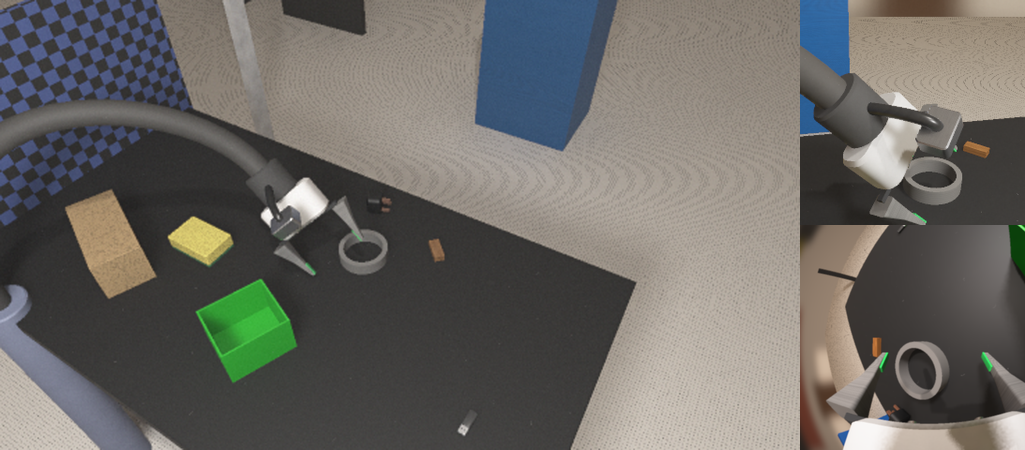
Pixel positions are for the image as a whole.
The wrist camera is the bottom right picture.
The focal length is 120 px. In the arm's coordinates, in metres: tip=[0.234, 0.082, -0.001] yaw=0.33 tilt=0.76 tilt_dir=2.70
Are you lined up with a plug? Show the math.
Plug: pixel (902, 228)
Spot straight below the gripper: (953, 351)
Offset right in the picture ≈ -0.128 m
Offset up in the picture ≈ 0.333 m
Picture right, in the arm's axes = (cos(yaw), sin(yaw)) = (cos(0.33), sin(0.33)) = (0.946, 0.324)
Picture up, in the arm's axes = (-sin(yaw), cos(yaw)) = (-0.324, 0.946)
Move = offset right * picture right + offset up * picture up = -0.128 * (0.946, 0.324) + 0.333 * (-0.324, 0.946) = (-0.229, 0.274) m
New position = tip + move = (0.234, 0.082) + (-0.229, 0.274) = (0.005, 0.356) m
Distance to move = sqrt((-0.229)^2 + 0.274^2) = 0.357 m
Lined up (within 0.02 m)? 0.357 >= 0.02, so no
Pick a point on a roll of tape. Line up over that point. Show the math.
Roll of tape: pixel (906, 375)
Spot straight below the gripper: (953, 351)
Offset right in the picture ≈ -0.087 m
Offset up in the picture ≈ -0.050 m
Picture right, in the arm's axes = (cos(yaw), sin(yaw)) = (cos(0.33), sin(0.33)) = (0.946, 0.324)
Picture up, in the arm's axes = (-sin(yaw), cos(yaw)) = (-0.324, 0.946)
Move = offset right * picture right + offset up * picture up = -0.087 * (0.946, 0.324) + (-0.050) * (-0.324, 0.946) = (-0.066, -0.075) m
New position = tip + move = (0.234, 0.082) + (-0.066, -0.075) = (0.168, 0.007) m
Distance to move = sqrt((-0.066)^2 + (-0.075)^2) = 0.100 m
Already lined up (within 0.02 m)? 0.100 >= 0.02, so no
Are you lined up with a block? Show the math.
Block: pixel (876, 346)
Spot straight below the gripper: (953, 351)
Offset right in the picture ≈ -0.180 m
Offset up in the picture ≈ -0.002 m
Picture right, in the arm's axes = (cos(yaw), sin(yaw)) = (cos(0.33), sin(0.33)) = (0.946, 0.324)
Picture up, in the arm's axes = (-sin(yaw), cos(yaw)) = (-0.324, 0.946)
Move = offset right * picture right + offset up * picture up = -0.180 * (0.946, 0.324) + (-0.002) * (-0.324, 0.946) = (-0.170, -0.060) m
New position = tip + move = (0.234, 0.082) + (-0.170, -0.060) = (0.064, 0.022) m
Distance to move = sqrt((-0.170)^2 + (-0.060)^2) = 0.180 m
Lined up (within 0.02 m)? 0.180 >= 0.02, so no
